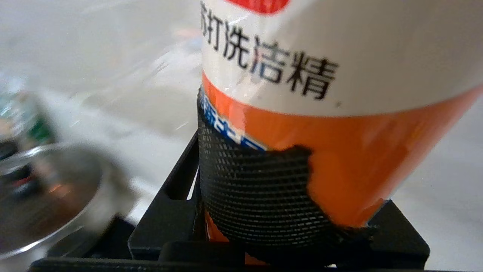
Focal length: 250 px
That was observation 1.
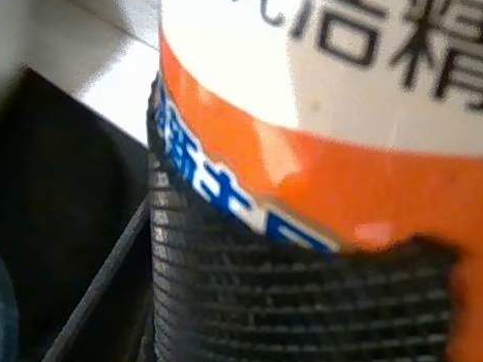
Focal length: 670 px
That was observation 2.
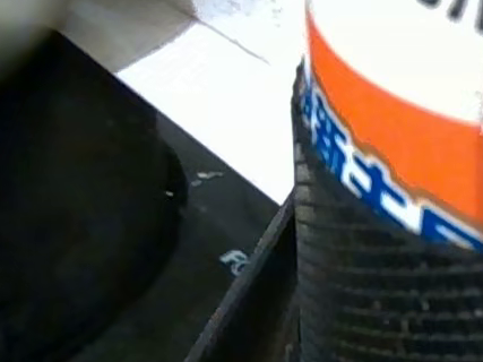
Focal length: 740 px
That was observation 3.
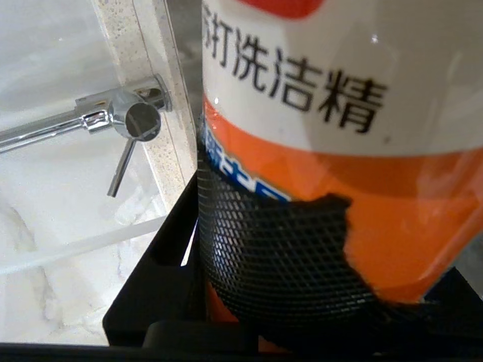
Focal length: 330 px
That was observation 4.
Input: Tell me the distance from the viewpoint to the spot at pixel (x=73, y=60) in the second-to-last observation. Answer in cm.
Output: 37.9 centimeters
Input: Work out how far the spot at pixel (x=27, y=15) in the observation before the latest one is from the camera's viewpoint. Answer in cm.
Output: 35.4 centimeters
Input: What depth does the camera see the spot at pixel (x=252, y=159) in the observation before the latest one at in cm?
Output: 31.1 centimeters
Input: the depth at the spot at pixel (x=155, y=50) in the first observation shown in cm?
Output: 39.0 centimeters
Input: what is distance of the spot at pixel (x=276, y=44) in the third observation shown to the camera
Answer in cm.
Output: 35.1 centimeters
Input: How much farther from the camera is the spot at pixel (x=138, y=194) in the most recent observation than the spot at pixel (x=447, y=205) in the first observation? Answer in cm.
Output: 30.0 centimeters
